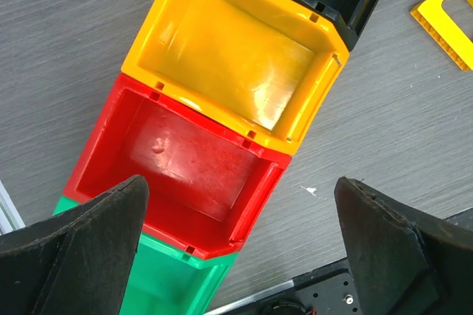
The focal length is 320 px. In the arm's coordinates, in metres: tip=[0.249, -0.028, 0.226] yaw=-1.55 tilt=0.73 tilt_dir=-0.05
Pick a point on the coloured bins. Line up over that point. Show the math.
Coloured bins: at (182, 156)
Spot straight below the gripper: (237, 140)
Error right in the picture ≈ -0.060 m
Error up in the picture ≈ -0.027 m
Picture right, in the arm's axes = (cos(yaw), sin(yaw)) = (cos(-1.55), sin(-1.55)) = (0.021, -1.000)
Picture up, in the arm's axes = (-sin(yaw), cos(yaw)) = (1.000, 0.021)
Move = error right · picture right + error up · picture up = -0.060 · (0.021, -1.000) + (-0.027) · (1.000, 0.021) = (-0.028, 0.059) m
New position = tip + move = (0.249, -0.028) + (-0.028, 0.059) = (0.221, 0.031) m
Distance to move = √((-0.028)² + 0.059²) = 0.065 m
Lined up to begin with (within 0.02 m)? 0.065 ≥ 0.02, so no
